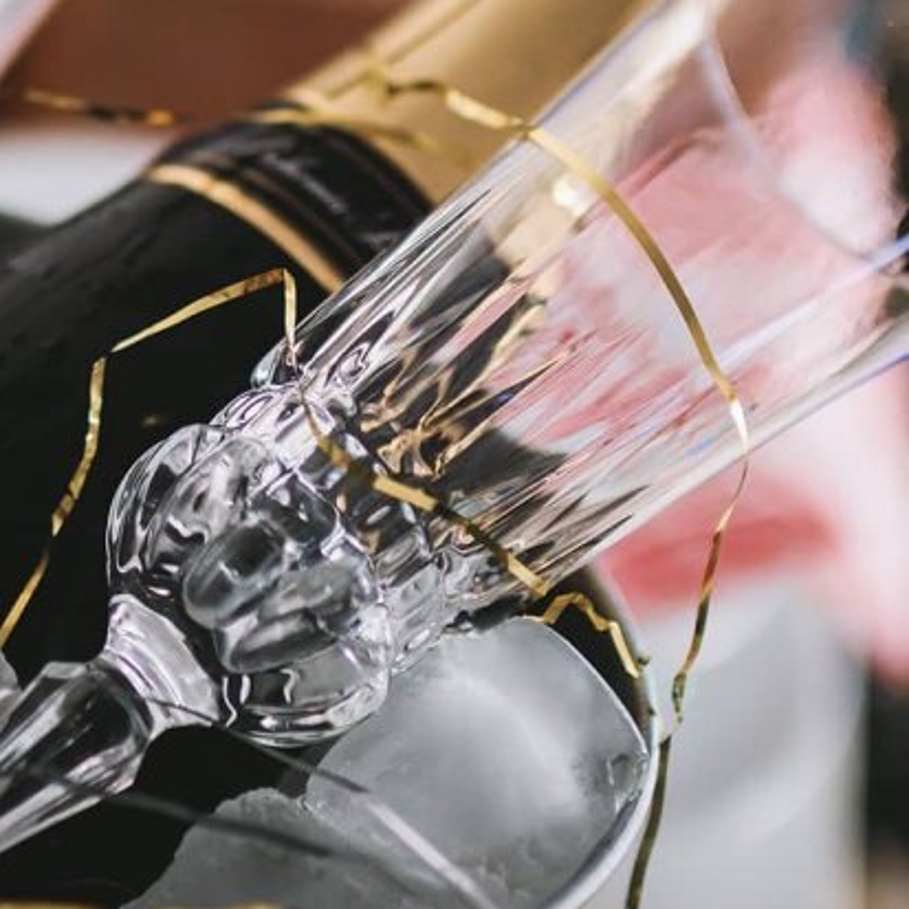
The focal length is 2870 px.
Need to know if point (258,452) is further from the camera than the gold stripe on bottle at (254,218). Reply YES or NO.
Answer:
NO
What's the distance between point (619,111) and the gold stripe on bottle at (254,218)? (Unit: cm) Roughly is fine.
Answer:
14 centimeters or so.
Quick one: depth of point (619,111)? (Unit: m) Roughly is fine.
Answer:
Maybe 0.40 meters.
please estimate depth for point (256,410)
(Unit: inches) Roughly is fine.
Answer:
The depth is 16 inches.
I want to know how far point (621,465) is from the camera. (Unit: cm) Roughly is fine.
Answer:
Roughly 40 centimeters from the viewpoint.
